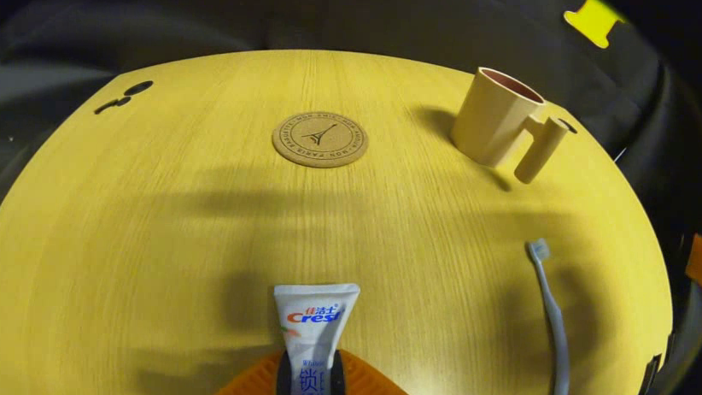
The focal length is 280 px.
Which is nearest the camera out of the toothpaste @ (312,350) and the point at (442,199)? toothpaste @ (312,350)
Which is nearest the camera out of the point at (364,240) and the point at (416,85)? point at (364,240)
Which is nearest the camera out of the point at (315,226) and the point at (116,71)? point at (315,226)
